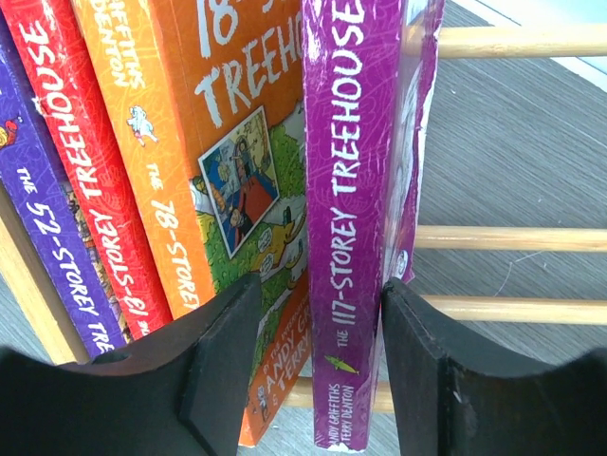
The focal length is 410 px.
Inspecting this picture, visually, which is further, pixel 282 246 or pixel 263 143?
pixel 282 246

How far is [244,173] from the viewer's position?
135 mm

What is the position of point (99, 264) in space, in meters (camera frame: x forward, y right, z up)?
(0.138, -0.067, -0.012)

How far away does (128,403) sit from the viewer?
0.177 feet

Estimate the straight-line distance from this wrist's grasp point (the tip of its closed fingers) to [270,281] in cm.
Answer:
2.4

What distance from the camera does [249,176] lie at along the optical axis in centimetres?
13.9

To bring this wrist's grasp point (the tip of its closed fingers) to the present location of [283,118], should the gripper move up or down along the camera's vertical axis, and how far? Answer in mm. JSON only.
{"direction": "up", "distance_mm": 60}

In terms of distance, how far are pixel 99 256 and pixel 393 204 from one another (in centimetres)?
9.7

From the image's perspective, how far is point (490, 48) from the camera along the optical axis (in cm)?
19.6

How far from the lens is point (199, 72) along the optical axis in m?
0.108

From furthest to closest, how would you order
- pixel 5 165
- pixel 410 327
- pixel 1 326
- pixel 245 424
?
pixel 1 326 → pixel 245 424 → pixel 5 165 → pixel 410 327

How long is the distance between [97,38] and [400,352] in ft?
0.354

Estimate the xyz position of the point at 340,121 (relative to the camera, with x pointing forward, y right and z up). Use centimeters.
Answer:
(9.9, 0.9, 2.6)

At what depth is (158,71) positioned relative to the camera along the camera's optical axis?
0.100 m

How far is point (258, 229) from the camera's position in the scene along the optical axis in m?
0.150

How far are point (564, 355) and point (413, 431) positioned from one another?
24.0 centimetres

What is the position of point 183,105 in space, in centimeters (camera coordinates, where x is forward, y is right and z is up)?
(10.5, -3.0, 3.1)

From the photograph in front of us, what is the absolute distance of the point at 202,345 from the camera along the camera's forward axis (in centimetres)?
8.5

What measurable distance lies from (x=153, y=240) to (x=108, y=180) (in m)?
0.022

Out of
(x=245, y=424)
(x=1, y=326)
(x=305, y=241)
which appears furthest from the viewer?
(x=1, y=326)

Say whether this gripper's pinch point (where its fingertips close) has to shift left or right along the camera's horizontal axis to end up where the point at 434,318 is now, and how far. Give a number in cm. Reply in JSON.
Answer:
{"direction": "right", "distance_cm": 2.6}

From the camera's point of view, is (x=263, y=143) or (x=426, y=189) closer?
(x=263, y=143)

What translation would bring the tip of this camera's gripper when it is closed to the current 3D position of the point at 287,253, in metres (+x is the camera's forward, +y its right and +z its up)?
(0.026, -0.012, 0.009)

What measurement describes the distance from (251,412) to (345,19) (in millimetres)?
146

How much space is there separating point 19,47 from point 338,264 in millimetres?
98

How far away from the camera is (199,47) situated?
0.349 feet

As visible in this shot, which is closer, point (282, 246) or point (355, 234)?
point (355, 234)
